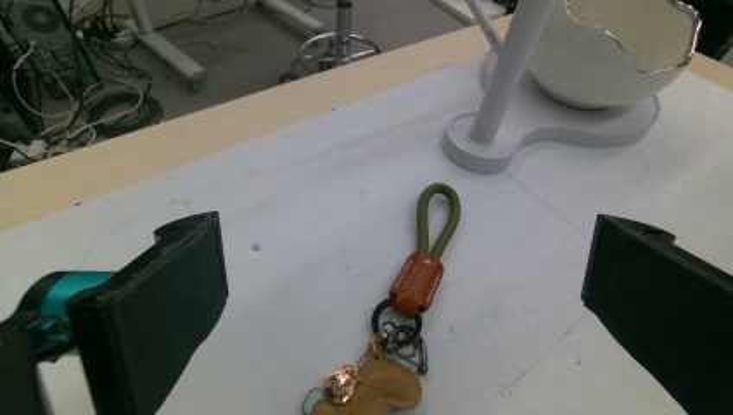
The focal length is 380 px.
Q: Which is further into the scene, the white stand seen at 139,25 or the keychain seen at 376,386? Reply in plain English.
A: Comparing how far the white stand seen at 139,25 and the keychain seen at 376,386 are from the camera, the farther is the white stand.
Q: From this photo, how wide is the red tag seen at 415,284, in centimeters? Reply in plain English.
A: The real-world width of the red tag seen at 415,284 is close to 2.2 centimeters.
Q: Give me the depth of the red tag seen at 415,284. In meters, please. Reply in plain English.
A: The red tag seen at 415,284 sits 0.212 meters from the camera.
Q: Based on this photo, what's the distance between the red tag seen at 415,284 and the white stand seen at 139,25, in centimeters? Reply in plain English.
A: The distance from the red tag seen at 415,284 to the white stand seen at 139,25 is 170.7 centimeters.
